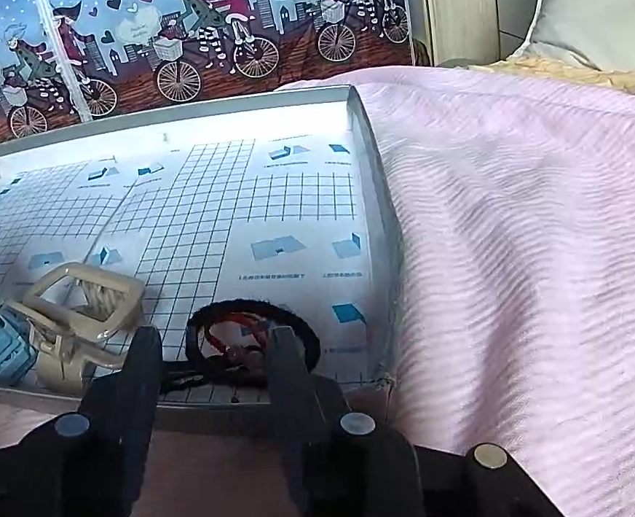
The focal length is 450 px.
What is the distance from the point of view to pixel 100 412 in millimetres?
79

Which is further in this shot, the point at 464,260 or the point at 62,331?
the point at 464,260

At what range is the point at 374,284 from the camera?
0.672 ft

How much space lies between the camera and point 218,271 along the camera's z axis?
22.0 cm

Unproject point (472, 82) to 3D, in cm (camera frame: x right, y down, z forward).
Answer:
(13.5, -13.9, 33.5)

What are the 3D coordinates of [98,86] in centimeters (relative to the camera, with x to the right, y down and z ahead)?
(-44.8, -36.3, 80.8)

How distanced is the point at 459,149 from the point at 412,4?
861 mm

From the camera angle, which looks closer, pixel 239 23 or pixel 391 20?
pixel 239 23

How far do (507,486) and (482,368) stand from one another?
0.314ft

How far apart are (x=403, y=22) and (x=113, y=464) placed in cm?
108.6

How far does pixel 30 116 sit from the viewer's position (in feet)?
2.642

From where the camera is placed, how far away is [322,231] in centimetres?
23.8

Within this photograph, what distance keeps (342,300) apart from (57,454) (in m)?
0.149

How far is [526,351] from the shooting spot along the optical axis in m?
0.148

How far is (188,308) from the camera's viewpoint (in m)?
0.203

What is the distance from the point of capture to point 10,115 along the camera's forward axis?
789 mm

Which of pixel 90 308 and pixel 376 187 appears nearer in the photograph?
pixel 90 308
